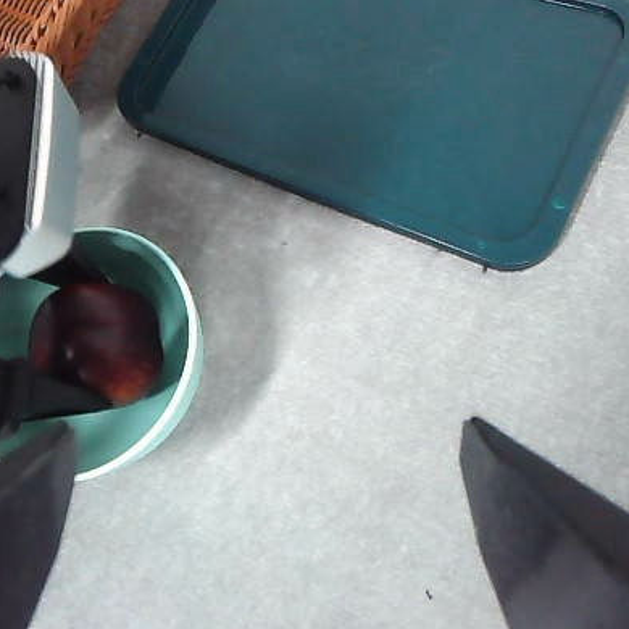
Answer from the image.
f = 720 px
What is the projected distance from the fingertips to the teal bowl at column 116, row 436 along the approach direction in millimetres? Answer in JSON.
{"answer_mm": 193}
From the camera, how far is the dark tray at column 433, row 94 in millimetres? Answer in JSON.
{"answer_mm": 393}
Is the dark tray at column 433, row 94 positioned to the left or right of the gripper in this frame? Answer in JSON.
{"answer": "right"}
